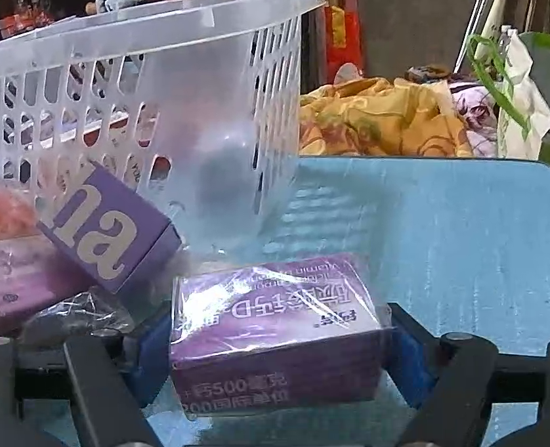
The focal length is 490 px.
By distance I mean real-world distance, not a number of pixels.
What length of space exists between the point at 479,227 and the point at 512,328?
81 millimetres

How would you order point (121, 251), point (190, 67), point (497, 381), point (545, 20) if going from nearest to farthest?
point (497, 381)
point (121, 251)
point (190, 67)
point (545, 20)

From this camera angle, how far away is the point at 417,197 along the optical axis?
0.288 meters

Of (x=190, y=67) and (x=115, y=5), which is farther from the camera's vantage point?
(x=115, y=5)

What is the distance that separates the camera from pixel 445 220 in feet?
0.855

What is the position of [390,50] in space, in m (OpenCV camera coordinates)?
(0.631, -0.940, 2.510)

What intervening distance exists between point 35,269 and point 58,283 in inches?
0.52

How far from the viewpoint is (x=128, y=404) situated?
0.230ft

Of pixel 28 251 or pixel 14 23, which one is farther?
pixel 14 23

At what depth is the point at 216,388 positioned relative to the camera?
0.111 m

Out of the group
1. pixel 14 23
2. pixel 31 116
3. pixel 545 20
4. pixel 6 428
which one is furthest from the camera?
pixel 14 23

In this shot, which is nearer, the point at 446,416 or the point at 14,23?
the point at 446,416

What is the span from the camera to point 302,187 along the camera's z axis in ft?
1.063

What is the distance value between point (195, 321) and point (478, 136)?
97.1cm

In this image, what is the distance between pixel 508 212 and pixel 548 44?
25.43 inches

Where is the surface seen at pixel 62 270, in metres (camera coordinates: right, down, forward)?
(-0.090, 0.021, 0.194)

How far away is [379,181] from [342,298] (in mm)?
205

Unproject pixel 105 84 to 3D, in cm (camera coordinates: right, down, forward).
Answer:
(-7.8, -6.3, 20.9)

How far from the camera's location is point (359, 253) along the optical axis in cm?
24.7

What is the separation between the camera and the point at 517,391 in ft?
0.260

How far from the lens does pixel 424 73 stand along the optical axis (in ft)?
5.293

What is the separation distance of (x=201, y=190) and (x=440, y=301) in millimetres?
126

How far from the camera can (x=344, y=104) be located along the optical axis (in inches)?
42.45
